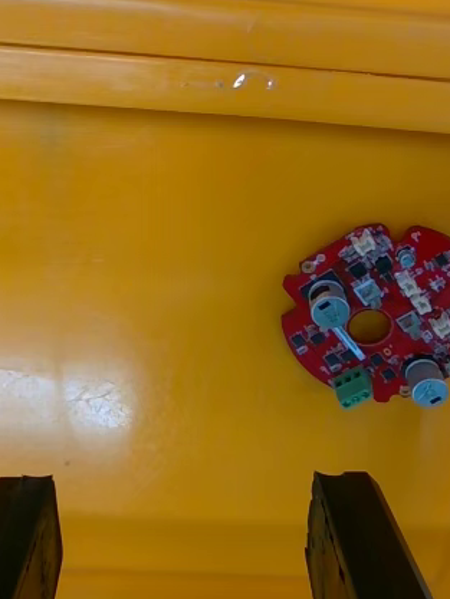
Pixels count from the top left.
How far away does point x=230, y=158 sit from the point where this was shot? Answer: 23.2 centimetres.
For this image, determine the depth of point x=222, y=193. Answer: 23.9 centimetres.
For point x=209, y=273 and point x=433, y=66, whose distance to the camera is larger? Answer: Point x=209, y=273.
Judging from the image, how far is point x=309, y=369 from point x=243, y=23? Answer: 17.2 centimetres.
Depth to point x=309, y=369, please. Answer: 28.1 centimetres.
